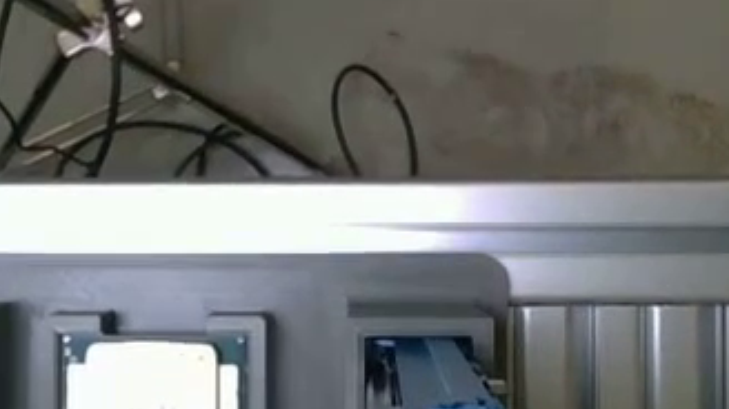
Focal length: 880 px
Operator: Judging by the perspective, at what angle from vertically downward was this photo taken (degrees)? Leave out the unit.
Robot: 0
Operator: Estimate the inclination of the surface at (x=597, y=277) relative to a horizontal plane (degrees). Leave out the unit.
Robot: 0
